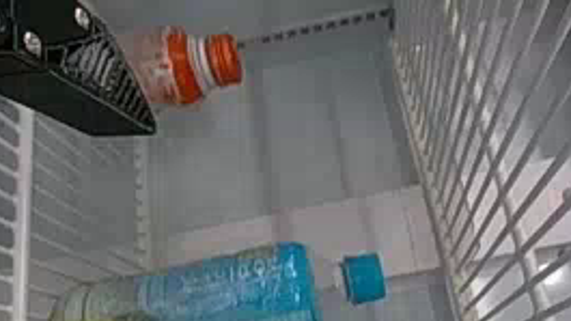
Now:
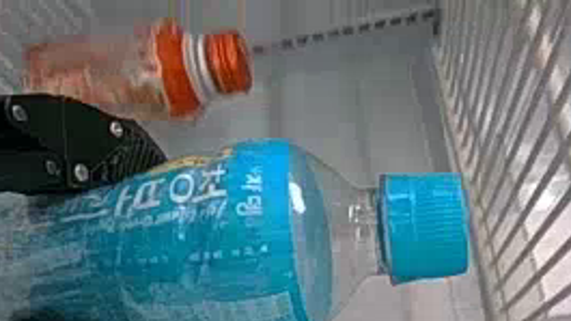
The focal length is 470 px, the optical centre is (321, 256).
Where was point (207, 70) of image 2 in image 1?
[208, 65]
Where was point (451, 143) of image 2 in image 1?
[407, 118]
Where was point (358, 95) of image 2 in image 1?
[329, 82]
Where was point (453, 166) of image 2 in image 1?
[410, 140]
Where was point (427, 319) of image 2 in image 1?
[392, 265]
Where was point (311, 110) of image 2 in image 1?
[289, 96]
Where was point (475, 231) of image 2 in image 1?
[428, 191]
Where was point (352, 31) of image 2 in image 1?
[321, 27]
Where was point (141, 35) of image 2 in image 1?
[154, 39]
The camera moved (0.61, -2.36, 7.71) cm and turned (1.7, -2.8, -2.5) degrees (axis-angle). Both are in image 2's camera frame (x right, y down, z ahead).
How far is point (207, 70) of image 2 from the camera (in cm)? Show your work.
In image 1: (208, 65)
Lens distortion: small
Corrected for the turn = (208, 65) rotated by (-1.7, 2.8, 2.5) degrees = (241, 79)
Parallax in x = 241 - 207 = 34 px
Pixels from centre = 241 - 321 = -80 px
Depth = (focal length × move right - pixels from centre × move ahead) / parallax = (470 × 0.61 - (-80) × 7.71) / 34 = (286.7 - (-616.8)) / 34 = 903.5 / 34 = 26.6 cm
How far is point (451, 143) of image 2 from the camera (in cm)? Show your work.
In image 1: (407, 118)
Lens distortion: small
Corrected for the turn = (407, 118) rotated by (-1.7, 2.8, 2.5) degrees = (436, 136)
Parallax in x = 436 - 451 = -15 px
Pixels from centre = 436 - 321 = 115 px
Depth = (focal length × move right - pixels from centre × move ahead) / parallax = (470 × 0.61 - 115 × 7.71) / (-15) = (286.7 - 886.65) / (-15) = -599.95 / (-15) = 40.0 cm
